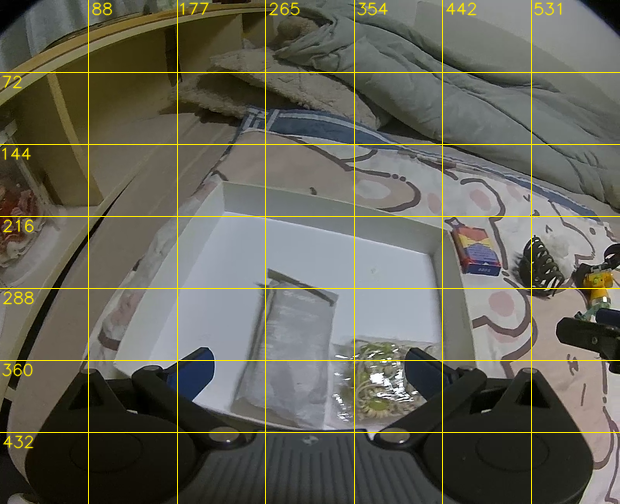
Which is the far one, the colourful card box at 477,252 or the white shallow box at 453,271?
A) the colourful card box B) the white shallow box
A
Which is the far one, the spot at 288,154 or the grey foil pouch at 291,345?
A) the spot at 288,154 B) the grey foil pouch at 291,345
A
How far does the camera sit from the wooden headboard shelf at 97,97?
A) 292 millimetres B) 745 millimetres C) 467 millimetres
C
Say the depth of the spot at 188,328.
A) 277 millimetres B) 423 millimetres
A
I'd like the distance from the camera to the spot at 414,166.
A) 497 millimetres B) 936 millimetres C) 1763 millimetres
A
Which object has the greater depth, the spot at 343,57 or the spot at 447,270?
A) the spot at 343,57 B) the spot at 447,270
A
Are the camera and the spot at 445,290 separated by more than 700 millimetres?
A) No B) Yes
A
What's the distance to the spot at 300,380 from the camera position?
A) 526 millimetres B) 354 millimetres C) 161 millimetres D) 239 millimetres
D
